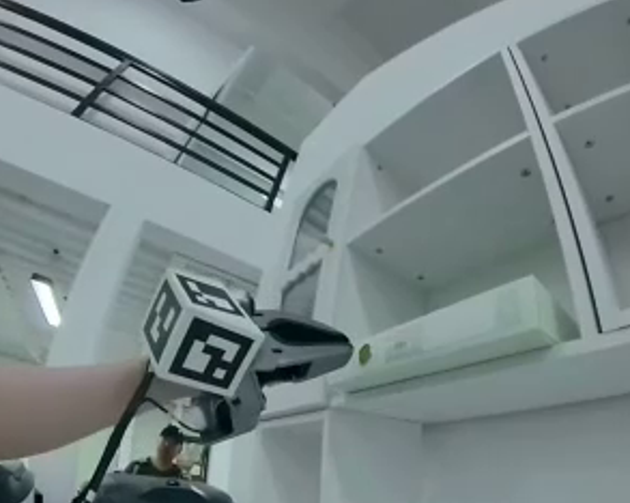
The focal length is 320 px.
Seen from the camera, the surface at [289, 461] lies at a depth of 657 mm.
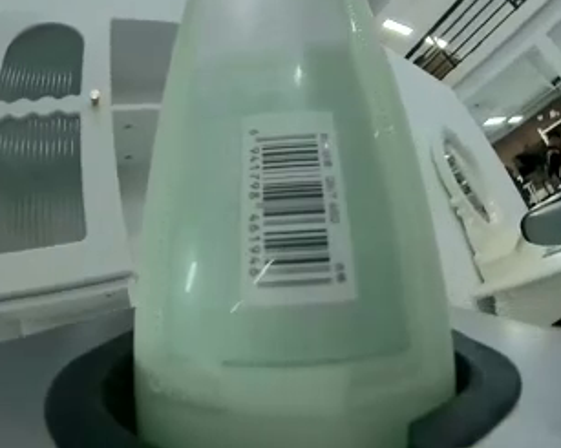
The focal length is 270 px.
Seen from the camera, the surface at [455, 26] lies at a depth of 3270 mm.
